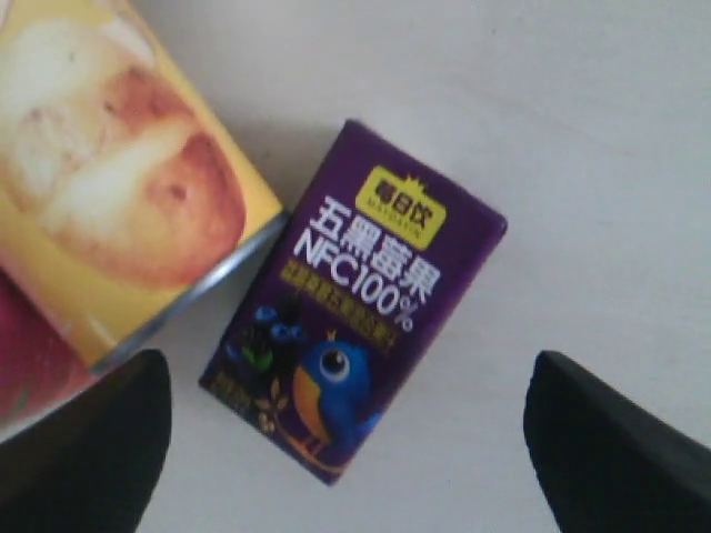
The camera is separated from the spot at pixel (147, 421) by 0.107 metres.
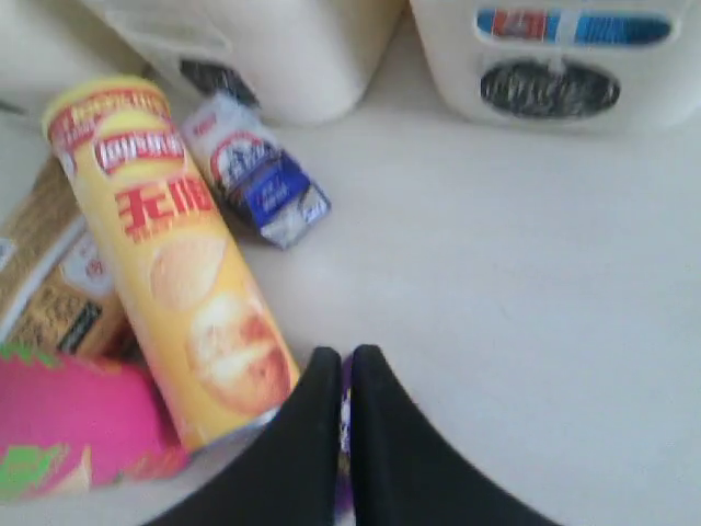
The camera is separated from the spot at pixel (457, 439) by 0.282 metres.
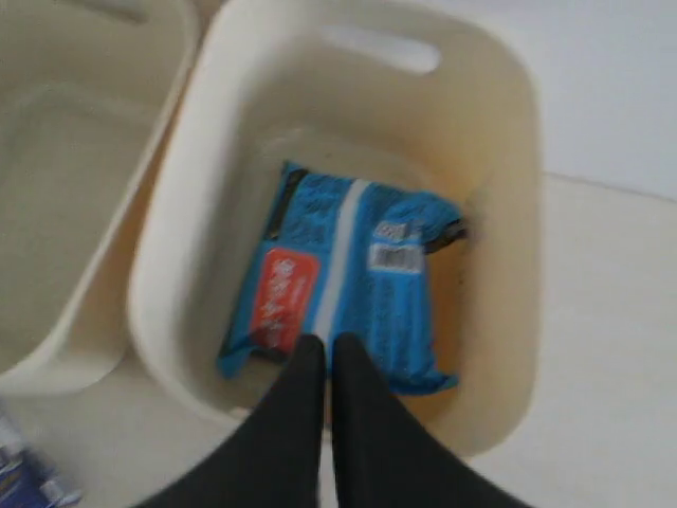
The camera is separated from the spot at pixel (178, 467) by 0.326 metres.
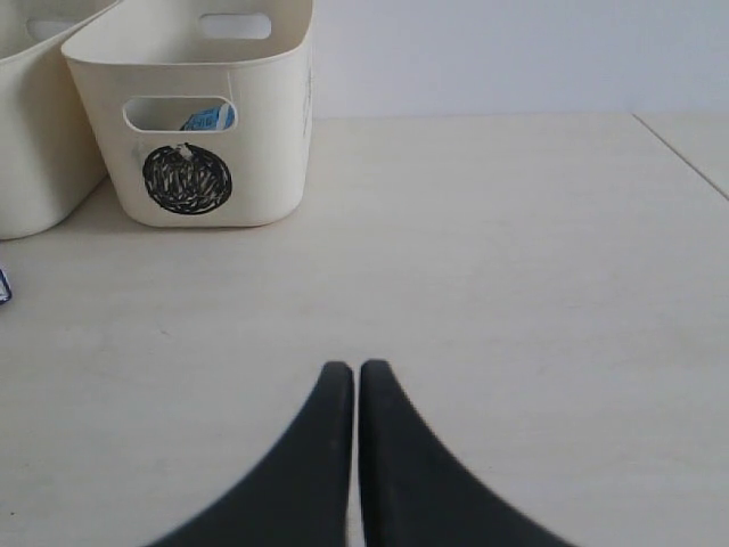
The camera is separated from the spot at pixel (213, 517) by 0.064 metres.
